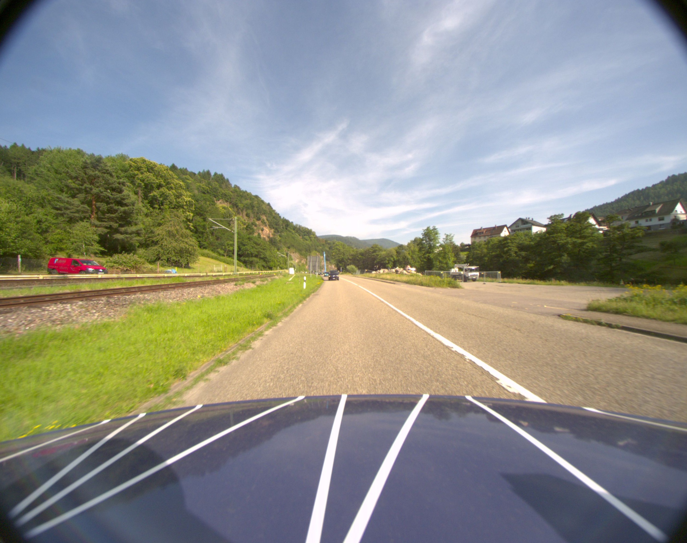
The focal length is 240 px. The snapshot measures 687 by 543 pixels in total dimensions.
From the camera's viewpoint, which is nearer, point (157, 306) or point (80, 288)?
point (157, 306)

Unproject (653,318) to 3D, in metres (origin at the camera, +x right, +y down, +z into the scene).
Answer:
(7.89, 1.14, 6.17)

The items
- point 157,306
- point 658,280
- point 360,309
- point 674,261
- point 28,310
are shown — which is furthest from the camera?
point 674,261

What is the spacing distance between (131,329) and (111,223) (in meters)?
48.3

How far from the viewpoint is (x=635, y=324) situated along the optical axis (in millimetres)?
6181

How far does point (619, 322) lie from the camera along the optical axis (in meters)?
6.40

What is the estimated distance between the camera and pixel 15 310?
569 centimetres

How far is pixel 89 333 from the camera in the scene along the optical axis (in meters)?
5.52

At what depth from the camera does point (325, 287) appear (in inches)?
1009

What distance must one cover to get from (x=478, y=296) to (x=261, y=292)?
14628mm

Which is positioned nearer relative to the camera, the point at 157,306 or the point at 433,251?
the point at 157,306

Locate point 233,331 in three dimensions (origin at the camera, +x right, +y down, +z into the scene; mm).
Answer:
(-2834, 1454, 6120)

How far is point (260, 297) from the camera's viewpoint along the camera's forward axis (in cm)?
1416

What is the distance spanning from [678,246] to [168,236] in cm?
12976

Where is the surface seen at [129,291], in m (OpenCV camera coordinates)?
(-9.70, 0.76, 10.86)

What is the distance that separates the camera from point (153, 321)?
7096 millimetres

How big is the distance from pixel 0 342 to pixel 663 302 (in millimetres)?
15795

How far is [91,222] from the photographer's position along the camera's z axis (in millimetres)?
37640

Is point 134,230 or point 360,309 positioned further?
point 134,230

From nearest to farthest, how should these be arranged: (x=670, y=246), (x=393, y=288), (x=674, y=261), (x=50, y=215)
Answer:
1. (x=393, y=288)
2. (x=50, y=215)
3. (x=674, y=261)
4. (x=670, y=246)

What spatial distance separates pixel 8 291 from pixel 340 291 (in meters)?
17.1

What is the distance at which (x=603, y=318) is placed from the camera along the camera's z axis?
23.0 ft

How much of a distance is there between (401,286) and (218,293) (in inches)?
709
